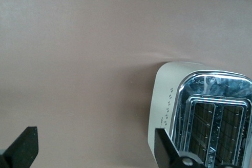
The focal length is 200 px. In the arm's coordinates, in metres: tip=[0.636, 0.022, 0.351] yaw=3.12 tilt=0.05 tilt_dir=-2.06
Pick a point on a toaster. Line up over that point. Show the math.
Toaster: at (207, 113)
Going straight down, the gripper lands at: (102, 73)
Offset right in the image ≈ 0.196 m
Offset up in the image ≈ -0.057 m
Image right, in the arm's axes = (cos(yaw), sin(yaw)) = (cos(3.12), sin(3.12)) = (-1.000, 0.022)
Image up, in the arm's axes = (-sin(yaw), cos(yaw)) = (-0.022, -1.000)
Move = offset right × image right + offset up × image up = 0.196 × (-1.000, 0.022) + (-0.057) × (-0.022, -1.000) = (-0.195, 0.061) m
Target = tip + move = (0.636, 0.022) + (-0.195, 0.061) = (0.441, 0.083) m
Length of the move = √((-0.195)² + 0.061²) = 0.204 m
Lined up before the move (within 0.02 m)? 0.204 ≥ 0.02, so no
